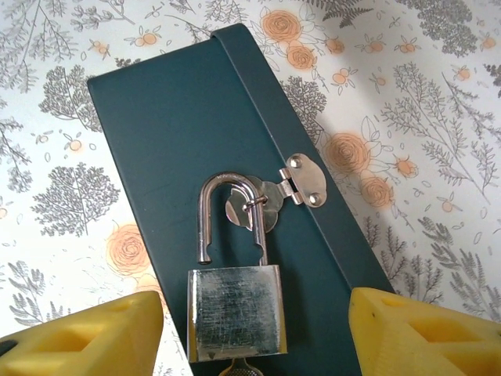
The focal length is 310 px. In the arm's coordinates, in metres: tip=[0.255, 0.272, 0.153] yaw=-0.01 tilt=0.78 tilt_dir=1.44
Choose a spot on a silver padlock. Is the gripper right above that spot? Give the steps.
Silver padlock: pixel (236, 307)
Spot straight below the gripper: (256, 304)
Gap right in the image ≈ -0.006 m
Gap up in the image ≈ 0.000 m
Image right, in the arm's axes = (cos(yaw), sin(yaw)) = (cos(-0.01), sin(-0.01)) = (1.000, -0.010)
Image up, in the arm's axes = (-sin(yaw), cos(yaw)) = (0.010, 1.000)
Move = gap right × image right + gap up × image up = -0.006 × (1.000, -0.010) + 0.000 × (0.010, 1.000) = (-0.006, 0.000) m
Goal = tip + move = (0.255, 0.272) + (-0.006, 0.000) = (0.249, 0.272) m
Length of the move = √((-0.006)² + 0.000²) = 0.006 m
Lined up (within 0.02 m)? 0.006 < 0.02, so yes
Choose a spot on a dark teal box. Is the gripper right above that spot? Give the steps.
Dark teal box: pixel (193, 113)
Spot straight below the gripper: (256, 304)
Gap right in the image ≈ -0.023 m
Gap up in the image ≈ 0.075 m
Image right, in the arm's axes = (cos(yaw), sin(yaw)) = (cos(-0.01), sin(-0.01)) = (1.000, -0.010)
Image up, in the arm's axes = (-sin(yaw), cos(yaw)) = (0.010, 1.000)
Move = gap right × image right + gap up × image up = -0.023 × (1.000, -0.010) + 0.075 × (0.010, 1.000) = (-0.022, 0.075) m
Goal = tip + move = (0.255, 0.272) + (-0.022, 0.075) = (0.233, 0.347) m
Length of the move = √((-0.022)² + 0.075²) = 0.078 m
Lined up (within 0.02 m)? 0.078 ≥ 0.02, so no
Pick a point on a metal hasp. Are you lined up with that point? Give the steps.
Metal hasp: pixel (307, 189)
Spot straight below the gripper: (256, 304)
Gap right in the image ≈ 0.022 m
Gap up in the image ≈ 0.041 m
Image right, in the arm's axes = (cos(yaw), sin(yaw)) = (cos(-0.01), sin(-0.01)) = (1.000, -0.010)
Image up, in the arm's axes = (-sin(yaw), cos(yaw)) = (0.010, 1.000)
Move = gap right × image right + gap up × image up = 0.022 × (1.000, -0.010) + 0.041 × (0.010, 1.000) = (0.022, 0.041) m
Goal = tip + move = (0.255, 0.272) + (0.022, 0.041) = (0.277, 0.313) m
Length of the move = √(0.022² + 0.041²) = 0.047 m
Lined up (within 0.02 m)? 0.047 ≥ 0.02, so no
